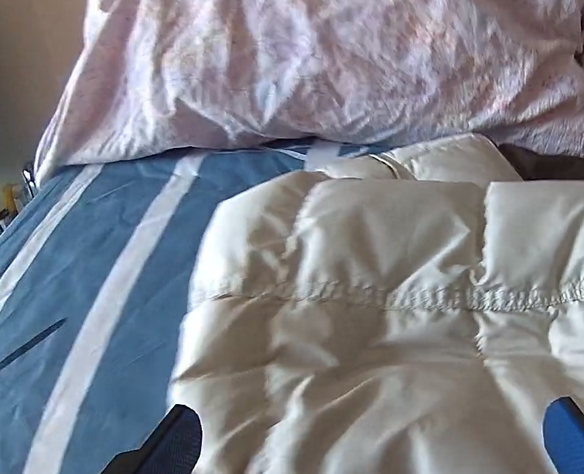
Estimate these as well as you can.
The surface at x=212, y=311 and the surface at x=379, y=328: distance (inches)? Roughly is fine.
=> 3 in.
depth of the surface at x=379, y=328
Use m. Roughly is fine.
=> 0.17 m.
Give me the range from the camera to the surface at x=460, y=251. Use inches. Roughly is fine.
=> 7 in.
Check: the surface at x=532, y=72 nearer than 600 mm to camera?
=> Yes.
